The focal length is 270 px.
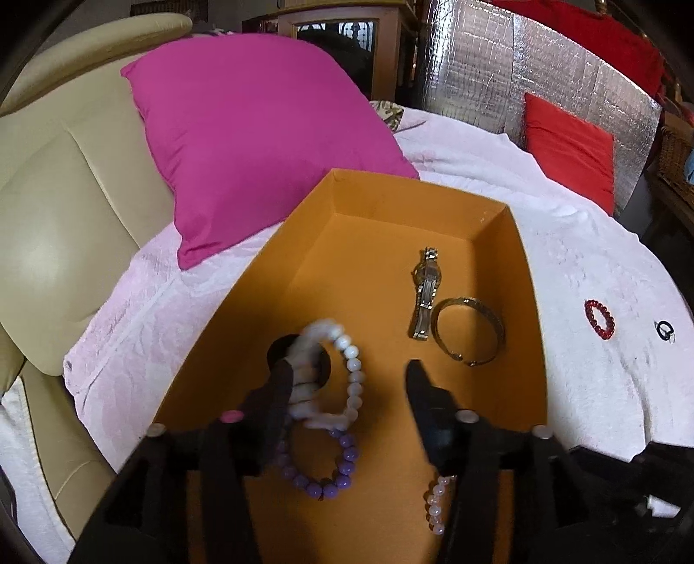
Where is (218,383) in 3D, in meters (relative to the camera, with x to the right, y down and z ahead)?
(-0.085, 0.057, 0.155)

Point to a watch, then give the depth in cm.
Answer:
[425,291], 22.2 cm

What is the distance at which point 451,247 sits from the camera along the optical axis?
276mm

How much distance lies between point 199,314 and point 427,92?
3.446 ft

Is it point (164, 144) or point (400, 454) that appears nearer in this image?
point (400, 454)

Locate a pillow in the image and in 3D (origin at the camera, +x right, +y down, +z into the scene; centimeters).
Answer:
(260,130), at (-9.5, -18.5, 24.4)

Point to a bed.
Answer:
(607,243)

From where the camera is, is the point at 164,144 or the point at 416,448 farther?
the point at 164,144

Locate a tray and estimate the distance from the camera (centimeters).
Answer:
(517,289), 18.6 centimeters

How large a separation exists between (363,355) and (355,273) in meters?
0.085

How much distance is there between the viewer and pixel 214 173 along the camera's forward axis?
8.92 inches

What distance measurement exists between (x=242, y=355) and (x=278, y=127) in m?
0.249

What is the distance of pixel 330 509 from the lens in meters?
0.122

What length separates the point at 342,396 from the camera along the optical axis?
0.556ft

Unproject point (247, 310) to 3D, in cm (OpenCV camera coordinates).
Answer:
(-7.0, 0.9, 17.8)

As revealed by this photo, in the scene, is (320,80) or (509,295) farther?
(320,80)

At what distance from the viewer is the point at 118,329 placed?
208 millimetres

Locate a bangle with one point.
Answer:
(471, 332)

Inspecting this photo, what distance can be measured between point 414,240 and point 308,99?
237 mm

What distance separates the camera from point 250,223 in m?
0.276

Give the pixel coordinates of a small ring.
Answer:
(665,331)

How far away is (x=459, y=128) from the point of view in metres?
0.489

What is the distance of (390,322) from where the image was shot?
211 mm
